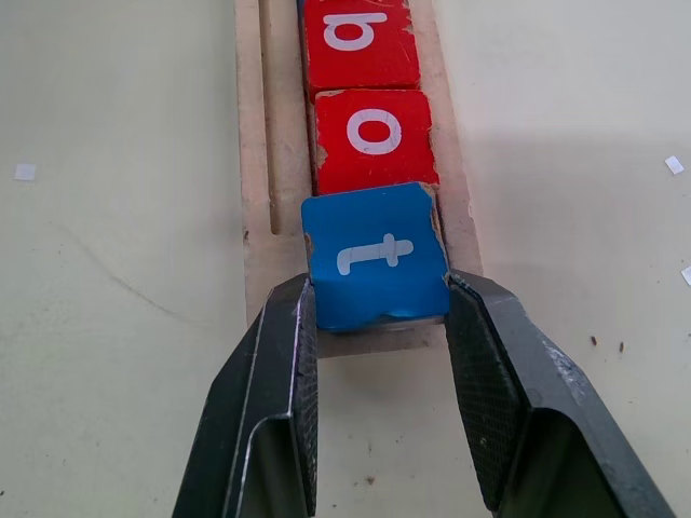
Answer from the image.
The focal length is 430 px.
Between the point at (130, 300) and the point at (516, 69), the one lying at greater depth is the point at (516, 69).
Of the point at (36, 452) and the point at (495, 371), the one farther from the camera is the point at (36, 452).
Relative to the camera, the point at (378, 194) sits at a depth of 10 cm.
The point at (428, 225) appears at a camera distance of 10 cm.
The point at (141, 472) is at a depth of 10 cm.
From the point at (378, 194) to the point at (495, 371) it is 5 cm.
